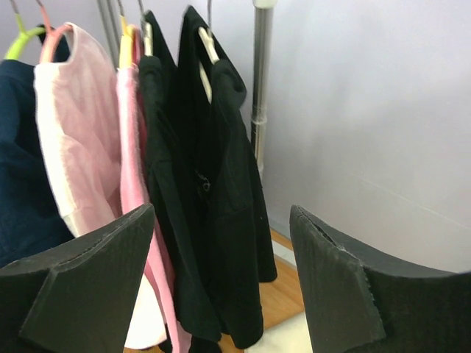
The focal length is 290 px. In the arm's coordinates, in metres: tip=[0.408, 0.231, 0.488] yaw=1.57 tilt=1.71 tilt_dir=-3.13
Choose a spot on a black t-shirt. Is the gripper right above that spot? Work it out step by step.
Black t-shirt: at (226, 266)
Where the gripper would land: (217, 332)
Offset right in the picture ≈ 0.006 m
Offset up in the picture ≈ 0.060 m
Picture right, in the arm's axes = (cos(yaw), sin(yaw)) = (cos(1.57), sin(1.57)) = (0.001, 1.000)
Picture up, in the arm's axes = (-sin(yaw), cos(yaw)) = (-1.000, 0.001)
Move = offset right * picture right + offset up * picture up = 0.006 * (0.001, 1.000) + 0.060 * (-1.000, 0.001) = (-0.060, 0.006) m
New position = tip + move = (0.408, 0.231) + (-0.060, 0.006) = (0.348, 0.237) m
Distance to move = sqrt((-0.060)^2 + 0.006^2) = 0.060 m
Lined up (within 0.02 m)? 0.060 >= 0.02, so no
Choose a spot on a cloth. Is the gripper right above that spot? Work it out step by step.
Cloth: at (33, 228)
Where the gripper would land: (217, 332)
Offset right in the picture ≈ -0.173 m
Offset up in the picture ≈ 0.064 m
Picture right, in the arm's axes = (cos(yaw), sin(yaw)) = (cos(1.57), sin(1.57)) = (0.001, 1.000)
Picture up, in the arm's axes = (-sin(yaw), cos(yaw)) = (-1.000, 0.001)
Move = offset right * picture right + offset up * picture up = -0.173 * (0.001, 1.000) + 0.064 * (-1.000, 0.001) = (-0.064, -0.173) m
New position = tip + move = (0.408, 0.231) + (-0.064, -0.173) = (0.344, 0.058) m
Distance to move = sqrt((-0.064)^2 + (-0.173)^2) = 0.184 m
Lined up (within 0.02 m)? 0.184 >= 0.02, so no
